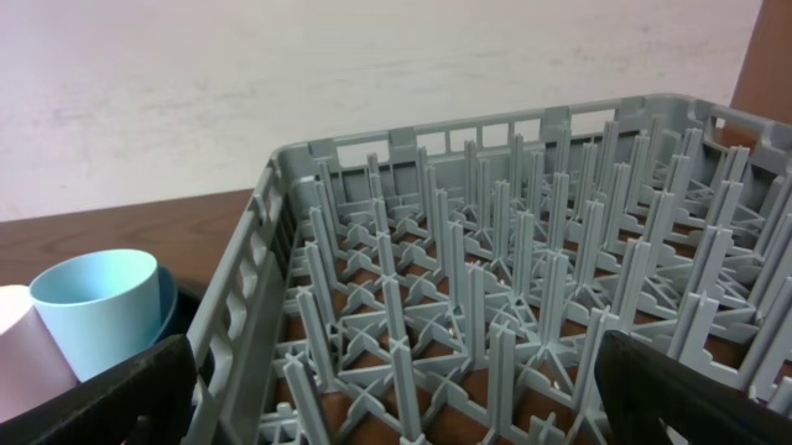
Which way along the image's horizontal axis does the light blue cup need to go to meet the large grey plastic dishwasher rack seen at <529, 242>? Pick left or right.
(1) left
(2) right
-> (2)
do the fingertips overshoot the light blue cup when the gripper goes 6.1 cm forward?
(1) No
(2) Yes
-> (1)
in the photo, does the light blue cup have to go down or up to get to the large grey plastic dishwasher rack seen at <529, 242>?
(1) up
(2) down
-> (1)
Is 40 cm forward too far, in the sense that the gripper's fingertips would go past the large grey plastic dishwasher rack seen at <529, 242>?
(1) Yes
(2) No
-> (1)
